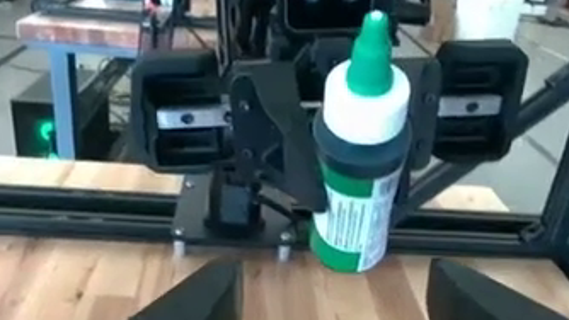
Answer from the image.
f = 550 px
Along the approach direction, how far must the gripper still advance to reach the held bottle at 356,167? 75mm
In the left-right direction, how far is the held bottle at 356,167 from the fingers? right: 9mm
